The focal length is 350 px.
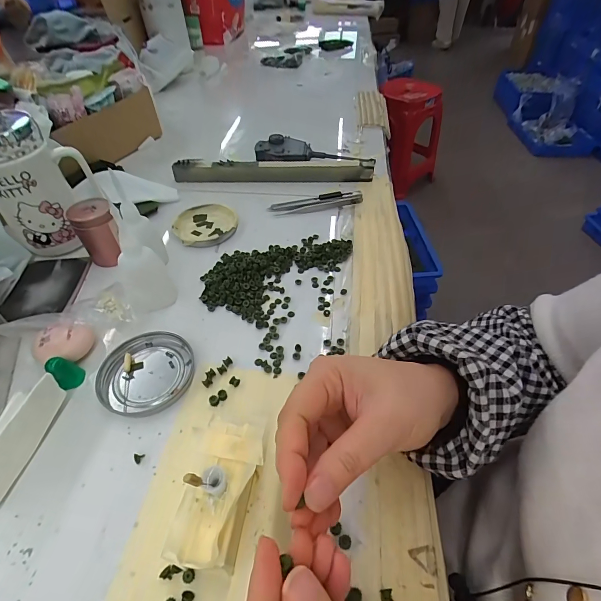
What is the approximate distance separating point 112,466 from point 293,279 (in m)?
0.233

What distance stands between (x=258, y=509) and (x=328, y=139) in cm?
117.4

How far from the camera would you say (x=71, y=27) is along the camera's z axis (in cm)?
70.0

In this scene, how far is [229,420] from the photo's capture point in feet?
0.806

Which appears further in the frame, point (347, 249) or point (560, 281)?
point (560, 281)

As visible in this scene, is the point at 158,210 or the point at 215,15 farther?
the point at 215,15

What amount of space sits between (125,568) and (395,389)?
20.1cm

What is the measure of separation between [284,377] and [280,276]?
126 mm

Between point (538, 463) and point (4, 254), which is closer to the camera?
point (538, 463)

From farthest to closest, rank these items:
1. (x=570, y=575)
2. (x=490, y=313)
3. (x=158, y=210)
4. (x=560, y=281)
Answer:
1. (x=560, y=281)
2. (x=158, y=210)
3. (x=490, y=313)
4. (x=570, y=575)

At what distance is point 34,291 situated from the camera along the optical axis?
367 mm

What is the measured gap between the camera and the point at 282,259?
0.396 m

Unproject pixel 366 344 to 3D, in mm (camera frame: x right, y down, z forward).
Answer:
(62, 41, 322)

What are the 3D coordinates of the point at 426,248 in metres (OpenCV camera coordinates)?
(0.391, -0.161, 1.076)

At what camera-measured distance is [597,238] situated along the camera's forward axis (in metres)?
1.623

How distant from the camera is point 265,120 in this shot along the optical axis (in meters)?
1.079

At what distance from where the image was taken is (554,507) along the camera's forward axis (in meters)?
0.212

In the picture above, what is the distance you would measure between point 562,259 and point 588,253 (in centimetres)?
11.5

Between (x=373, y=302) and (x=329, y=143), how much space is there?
100.0cm

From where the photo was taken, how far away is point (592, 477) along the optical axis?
0.196m

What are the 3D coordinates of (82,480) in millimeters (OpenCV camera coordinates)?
(-156, 128, 247)

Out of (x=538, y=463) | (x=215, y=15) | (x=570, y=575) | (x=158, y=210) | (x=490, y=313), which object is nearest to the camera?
(x=570, y=575)

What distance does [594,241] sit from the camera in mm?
1602
